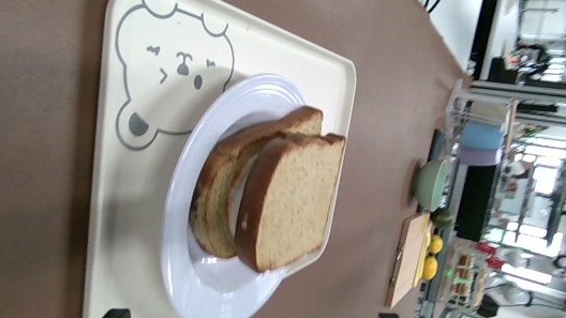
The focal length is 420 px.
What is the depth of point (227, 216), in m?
0.340
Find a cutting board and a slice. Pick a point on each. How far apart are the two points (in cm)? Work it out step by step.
Cutting board: at (414, 240), depth ≈ 114.6 cm
Slice: at (291, 186), depth ≈ 31.9 cm
Offset in the image plane ≈ 39.8 cm
Depth offset = 114.6 - 31.9 = 82.7 cm
Straight-line distance = √(offset in the image plane² + depth offset²) = √(39.8² + 82.7²) = 91.8 cm
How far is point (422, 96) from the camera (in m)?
0.943
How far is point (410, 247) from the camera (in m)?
1.113
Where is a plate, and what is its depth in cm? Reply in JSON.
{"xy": [217, 293], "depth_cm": 35.4}
